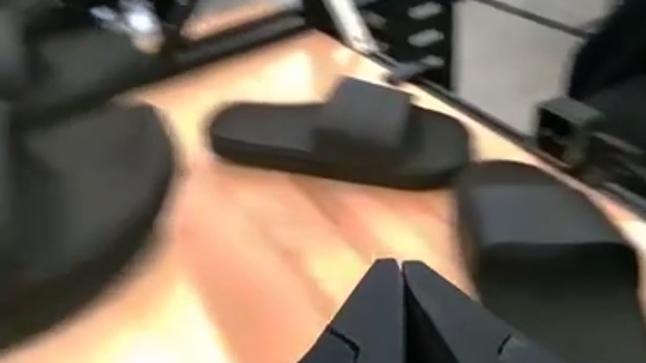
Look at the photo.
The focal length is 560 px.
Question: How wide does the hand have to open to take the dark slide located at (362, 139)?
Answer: 92mm

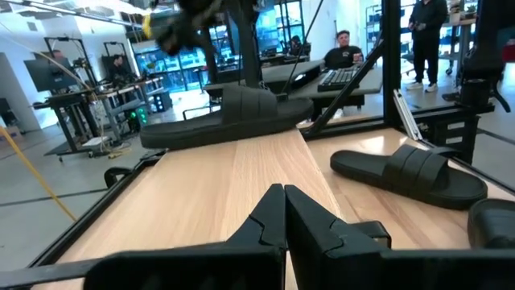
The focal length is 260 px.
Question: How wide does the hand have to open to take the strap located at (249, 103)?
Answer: 49mm

